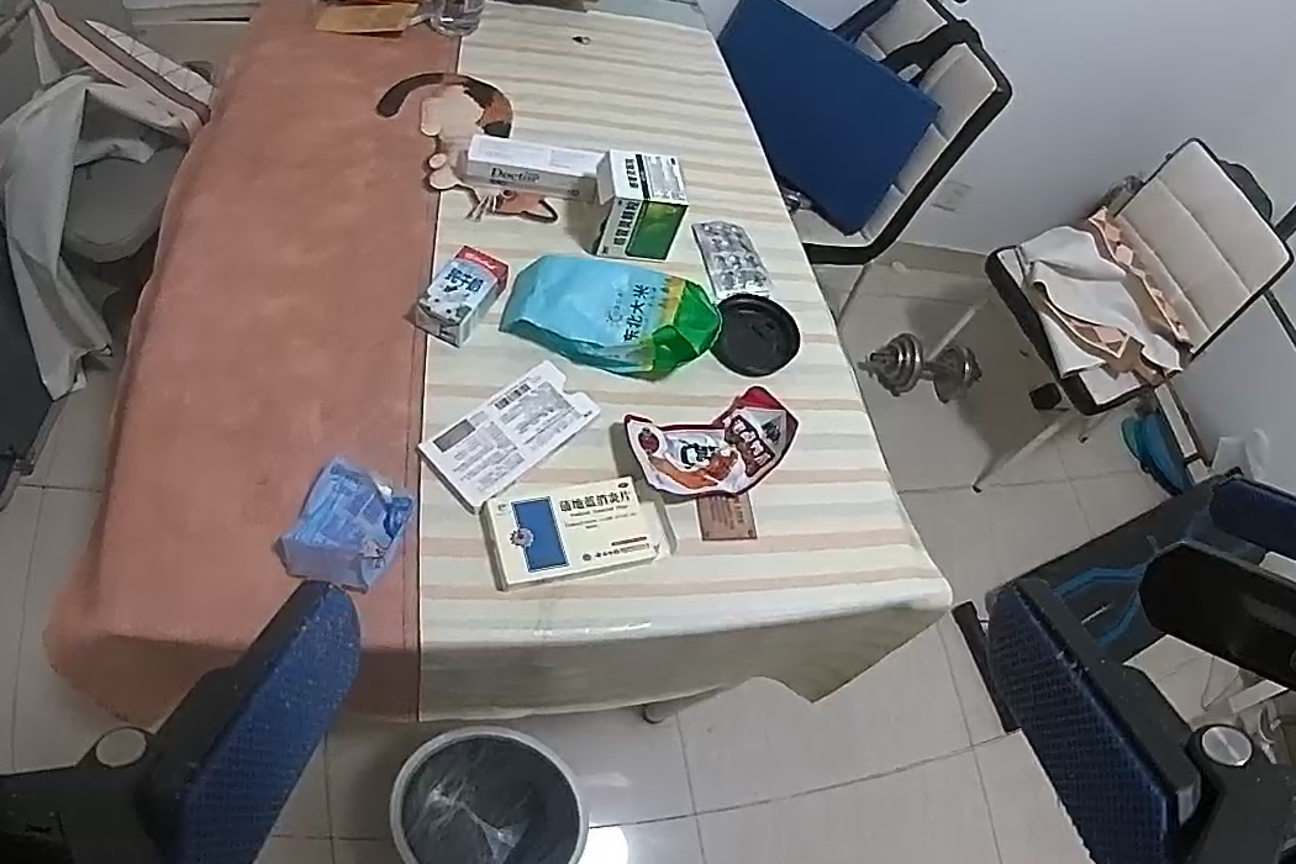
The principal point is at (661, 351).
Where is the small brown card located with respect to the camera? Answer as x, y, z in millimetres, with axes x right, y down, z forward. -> (39, 129, 644)
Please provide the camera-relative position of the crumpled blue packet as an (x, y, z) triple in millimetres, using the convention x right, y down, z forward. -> (-252, 115, 520)
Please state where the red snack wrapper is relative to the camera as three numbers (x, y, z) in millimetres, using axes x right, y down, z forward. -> (25, 75, 673)
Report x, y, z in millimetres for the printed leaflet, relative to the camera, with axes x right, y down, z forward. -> (-152, 54, 625)
